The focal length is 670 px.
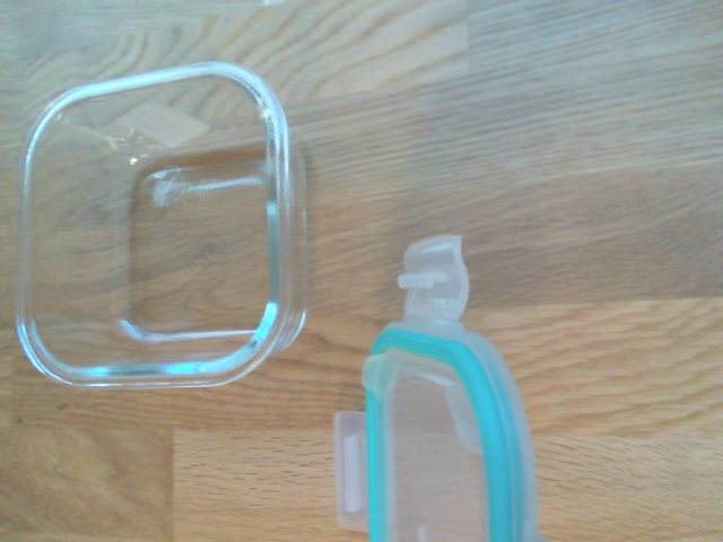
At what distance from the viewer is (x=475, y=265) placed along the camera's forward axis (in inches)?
11.25

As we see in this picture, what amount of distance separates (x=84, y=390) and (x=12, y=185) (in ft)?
0.41

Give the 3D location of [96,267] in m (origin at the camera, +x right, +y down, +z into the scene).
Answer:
(-0.142, -0.004, 0.352)

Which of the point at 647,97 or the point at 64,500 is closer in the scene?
the point at 647,97

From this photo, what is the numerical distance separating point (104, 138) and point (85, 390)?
0.431 feet

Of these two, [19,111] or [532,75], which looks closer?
[532,75]

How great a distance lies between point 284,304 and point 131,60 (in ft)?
0.53

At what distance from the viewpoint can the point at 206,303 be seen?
0.33m

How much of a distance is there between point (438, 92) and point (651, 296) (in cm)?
12.4

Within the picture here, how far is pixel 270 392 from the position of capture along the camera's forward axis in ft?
1.02

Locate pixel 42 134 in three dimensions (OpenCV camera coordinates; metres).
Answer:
(-0.178, -0.076, 0.370)

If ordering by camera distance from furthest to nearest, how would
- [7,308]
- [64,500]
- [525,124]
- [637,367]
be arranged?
[7,308]
[64,500]
[525,124]
[637,367]

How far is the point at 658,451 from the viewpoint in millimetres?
255

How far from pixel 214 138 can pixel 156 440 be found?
0.15 meters

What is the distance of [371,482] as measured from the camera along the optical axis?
28.8 cm

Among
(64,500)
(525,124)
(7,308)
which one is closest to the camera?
(525,124)

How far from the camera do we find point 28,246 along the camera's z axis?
36.8 cm

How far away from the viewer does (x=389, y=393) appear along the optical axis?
29.0 cm

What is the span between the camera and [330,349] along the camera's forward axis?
0.997 ft

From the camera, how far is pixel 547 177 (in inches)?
11.00

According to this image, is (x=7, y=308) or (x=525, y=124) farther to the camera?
(x=7, y=308)

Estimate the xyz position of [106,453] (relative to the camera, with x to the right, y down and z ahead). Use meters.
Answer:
(-0.130, 0.088, 0.337)

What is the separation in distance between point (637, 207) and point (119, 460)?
26.5 centimetres
